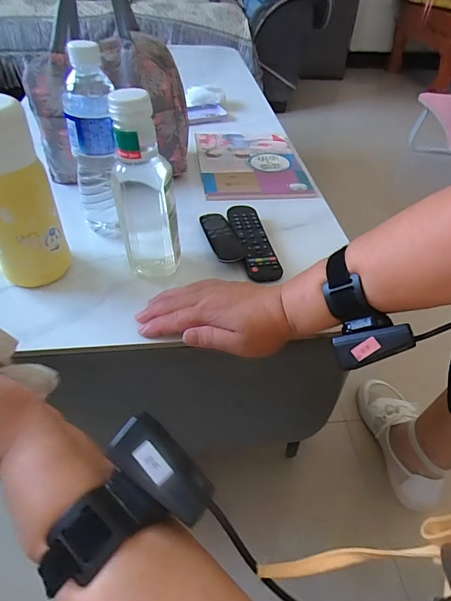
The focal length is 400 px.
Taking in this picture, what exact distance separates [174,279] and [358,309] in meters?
0.229

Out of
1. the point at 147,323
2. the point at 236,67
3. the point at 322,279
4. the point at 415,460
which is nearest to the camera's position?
the point at 322,279

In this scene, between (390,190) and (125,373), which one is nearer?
(125,373)

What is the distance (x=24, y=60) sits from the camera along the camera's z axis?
193.5 centimetres

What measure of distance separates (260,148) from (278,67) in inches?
80.68

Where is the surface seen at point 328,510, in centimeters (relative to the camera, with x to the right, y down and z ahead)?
(18.1, 36.8, 70.3)

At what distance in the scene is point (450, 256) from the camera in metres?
0.301

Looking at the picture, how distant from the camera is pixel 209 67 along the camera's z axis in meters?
1.454

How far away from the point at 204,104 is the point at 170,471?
91.3cm

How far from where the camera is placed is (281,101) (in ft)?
7.005

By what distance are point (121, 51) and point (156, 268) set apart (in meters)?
0.322

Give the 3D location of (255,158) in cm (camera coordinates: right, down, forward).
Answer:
(5.8, -27.1, 76.4)

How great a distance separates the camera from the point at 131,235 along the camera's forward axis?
0.539m

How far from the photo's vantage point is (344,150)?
6.549ft

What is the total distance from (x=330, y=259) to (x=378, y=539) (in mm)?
534

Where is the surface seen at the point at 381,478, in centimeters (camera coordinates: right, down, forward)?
(28.2, 32.3, 72.8)

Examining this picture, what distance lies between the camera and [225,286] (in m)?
0.435

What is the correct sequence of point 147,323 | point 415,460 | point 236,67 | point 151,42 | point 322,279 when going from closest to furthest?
point 322,279
point 147,323
point 151,42
point 415,460
point 236,67

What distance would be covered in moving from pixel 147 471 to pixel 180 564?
0.172ft

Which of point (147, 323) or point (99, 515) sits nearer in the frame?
point (99, 515)

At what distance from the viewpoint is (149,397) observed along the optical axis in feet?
2.064

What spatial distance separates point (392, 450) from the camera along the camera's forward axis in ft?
2.284

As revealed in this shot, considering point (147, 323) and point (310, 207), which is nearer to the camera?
point (147, 323)
